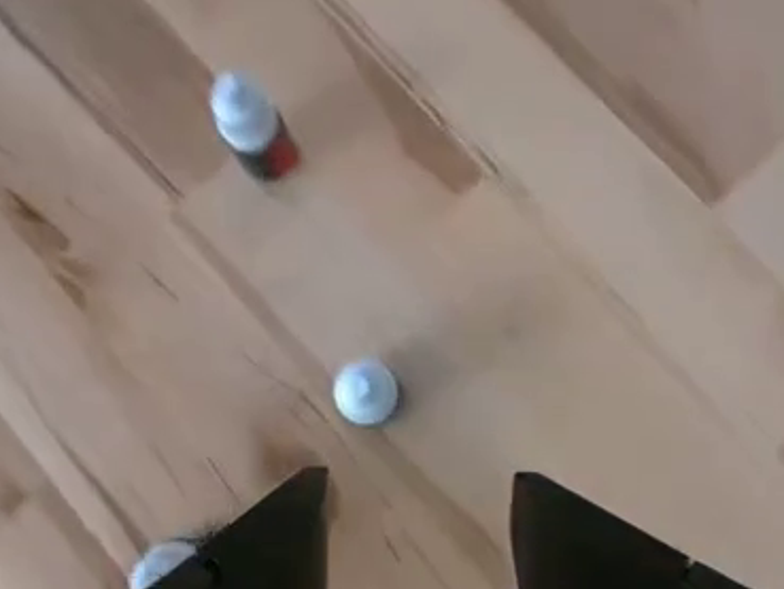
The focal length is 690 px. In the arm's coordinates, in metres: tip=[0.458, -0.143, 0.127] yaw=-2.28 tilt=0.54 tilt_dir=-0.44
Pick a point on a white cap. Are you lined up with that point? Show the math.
White cap: at (241, 105)
Where the gripper would land: (459, 505)
Gap right in the image ~ -0.057 m
Gap up in the image ~ 0.111 m
Image right, in the arm's axes = (cos(yaw), sin(yaw)) = (cos(-2.28), sin(-2.28)) = (-0.651, -0.759)
Image up, in the arm's axes = (-sin(yaw), cos(yaw)) = (0.759, -0.651)
Move = gap right * image right + gap up * image up = -0.057 * (-0.651, -0.759) + 0.111 * (0.759, -0.651) = (0.121, -0.029) m
Goal = tip + move = (0.458, -0.143) + (0.121, -0.029) = (0.579, -0.172) m
Distance to move = sqrt(0.121**2 + (-0.029)**2) = 0.124 m
Lined up (within 0.02 m)? 0.124 >= 0.02, so no
